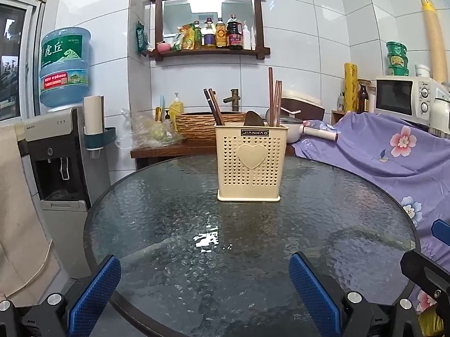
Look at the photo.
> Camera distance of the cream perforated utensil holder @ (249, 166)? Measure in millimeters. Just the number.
399
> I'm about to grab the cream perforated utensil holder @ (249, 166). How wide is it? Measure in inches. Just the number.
5.1
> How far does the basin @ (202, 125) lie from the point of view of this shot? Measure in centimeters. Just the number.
94.1
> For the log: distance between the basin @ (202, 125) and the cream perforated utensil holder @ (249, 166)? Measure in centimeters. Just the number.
61.3
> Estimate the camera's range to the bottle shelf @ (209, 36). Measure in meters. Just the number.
1.018
